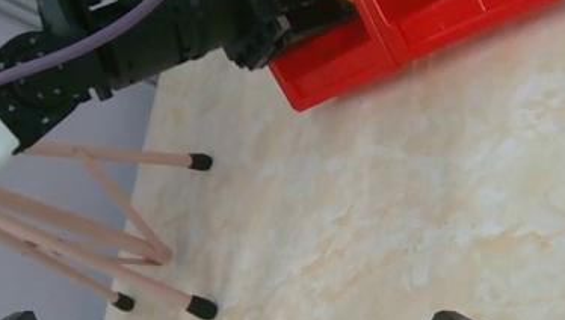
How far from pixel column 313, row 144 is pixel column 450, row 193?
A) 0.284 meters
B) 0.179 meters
B
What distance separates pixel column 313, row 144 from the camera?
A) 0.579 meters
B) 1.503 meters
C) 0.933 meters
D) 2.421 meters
A
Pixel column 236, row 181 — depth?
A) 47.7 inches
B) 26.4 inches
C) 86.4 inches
B
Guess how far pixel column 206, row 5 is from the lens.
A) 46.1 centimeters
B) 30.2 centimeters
A
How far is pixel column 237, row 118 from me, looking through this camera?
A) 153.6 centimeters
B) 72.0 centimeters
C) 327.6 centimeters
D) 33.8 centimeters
B
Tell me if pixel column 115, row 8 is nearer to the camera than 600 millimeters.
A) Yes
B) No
A
